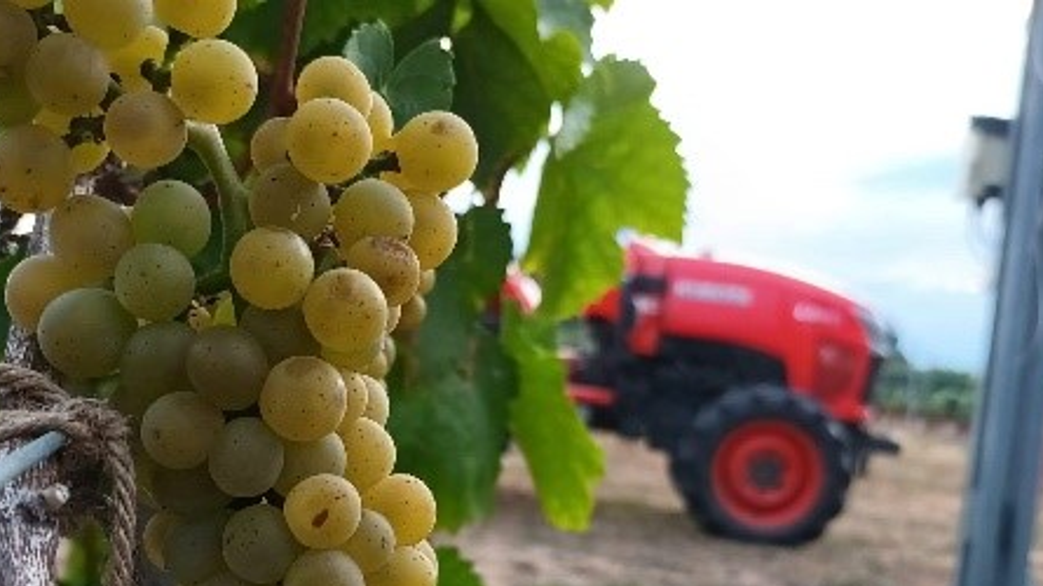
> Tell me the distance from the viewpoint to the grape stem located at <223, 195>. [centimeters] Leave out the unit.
36.5
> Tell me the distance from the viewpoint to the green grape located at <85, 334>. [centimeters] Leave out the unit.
34.8
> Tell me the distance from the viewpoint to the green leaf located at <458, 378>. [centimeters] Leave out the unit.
54.9
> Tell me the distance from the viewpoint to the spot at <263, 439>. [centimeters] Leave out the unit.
34.9
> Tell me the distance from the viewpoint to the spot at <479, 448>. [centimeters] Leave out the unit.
56.7
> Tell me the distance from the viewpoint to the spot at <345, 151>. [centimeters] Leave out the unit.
35.5
